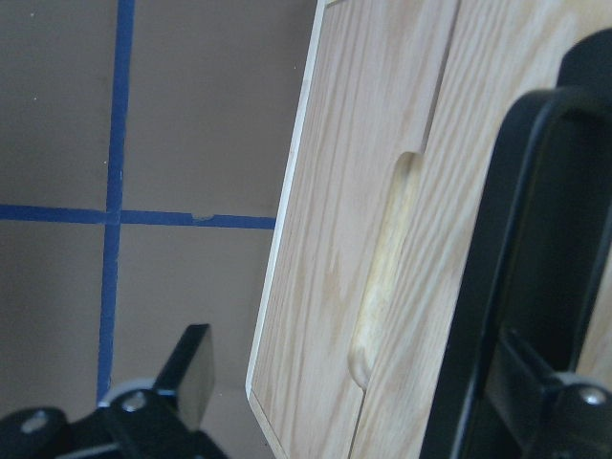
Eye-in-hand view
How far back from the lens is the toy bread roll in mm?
I don't see the toy bread roll anywhere in the frame.
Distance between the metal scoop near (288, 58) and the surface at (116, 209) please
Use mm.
There isn't a metal scoop in this view.
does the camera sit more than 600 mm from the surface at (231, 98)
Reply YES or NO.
NO
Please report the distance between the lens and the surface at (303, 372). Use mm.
approximately 291 mm
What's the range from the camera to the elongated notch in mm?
approximately 226 mm
